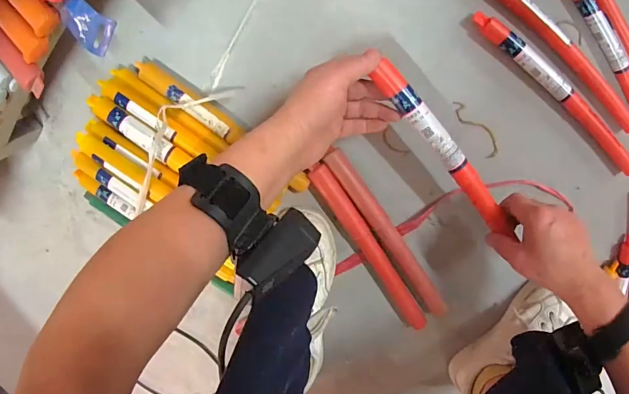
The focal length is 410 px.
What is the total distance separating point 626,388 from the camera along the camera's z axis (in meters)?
0.224

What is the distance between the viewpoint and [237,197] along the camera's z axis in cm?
25.2

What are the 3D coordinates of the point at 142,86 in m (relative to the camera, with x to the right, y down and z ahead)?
(-0.184, -0.124, 0.397)

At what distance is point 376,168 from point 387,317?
20.1 cm

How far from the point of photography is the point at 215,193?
0.245 meters

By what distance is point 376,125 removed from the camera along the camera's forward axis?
0.358 m

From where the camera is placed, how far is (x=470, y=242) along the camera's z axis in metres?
0.434

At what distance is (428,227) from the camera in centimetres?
43.5

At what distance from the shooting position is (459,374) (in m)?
0.461

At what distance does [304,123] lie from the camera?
0.284 meters

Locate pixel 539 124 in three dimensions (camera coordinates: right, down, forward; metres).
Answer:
(0.226, -0.085, 0.368)

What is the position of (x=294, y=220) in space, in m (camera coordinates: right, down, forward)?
(-0.014, 0.016, 0.282)

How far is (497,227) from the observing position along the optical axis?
36.3cm
